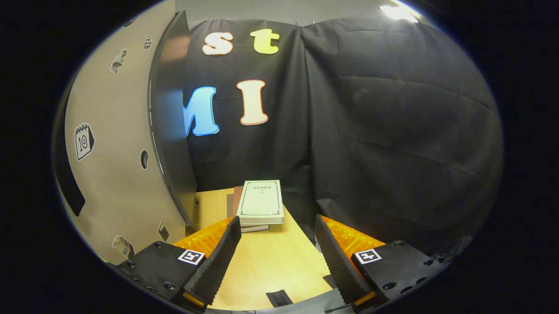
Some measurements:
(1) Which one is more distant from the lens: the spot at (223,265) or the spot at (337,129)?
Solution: Looks like the spot at (337,129).
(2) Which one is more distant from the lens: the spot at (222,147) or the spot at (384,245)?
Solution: Looks like the spot at (222,147).
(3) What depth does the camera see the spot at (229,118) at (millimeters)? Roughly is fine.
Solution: It's 767 mm away.
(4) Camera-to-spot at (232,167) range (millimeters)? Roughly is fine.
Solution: I'd say 844 mm.
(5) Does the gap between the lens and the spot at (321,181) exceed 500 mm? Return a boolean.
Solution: true
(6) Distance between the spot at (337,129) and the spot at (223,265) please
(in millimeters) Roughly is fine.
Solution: That's roughly 824 mm.
